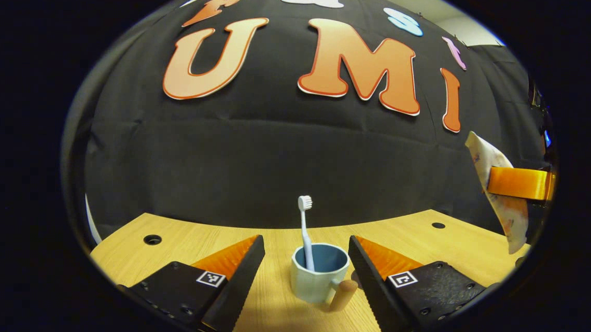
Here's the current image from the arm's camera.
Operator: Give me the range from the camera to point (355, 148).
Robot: About 405 millimetres.
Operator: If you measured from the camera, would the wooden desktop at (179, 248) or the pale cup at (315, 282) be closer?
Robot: The pale cup.
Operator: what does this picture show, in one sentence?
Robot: it's a fisheye view of a gripper around a pale mug with a toothbrush in it, on a wooden table in front of a dark backdrop with letters.
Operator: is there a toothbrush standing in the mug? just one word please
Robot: yes
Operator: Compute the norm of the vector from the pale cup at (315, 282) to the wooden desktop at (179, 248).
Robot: About 332 millimetres.
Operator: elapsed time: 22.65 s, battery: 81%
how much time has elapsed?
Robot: 22.65 seconds have elapsed.
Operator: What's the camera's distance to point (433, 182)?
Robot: About 471 millimetres.
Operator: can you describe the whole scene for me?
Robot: a gripper with black and orange fingers is reaching over a light wooden table, where a pale mug holds a white toothbrush. behind the table hangs a dark cloth with big orange letters and a few smaller colourful ones on it. another orange gripper-like part holding something pale shows at the right edge.
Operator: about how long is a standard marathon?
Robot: about 42.2 kilometres
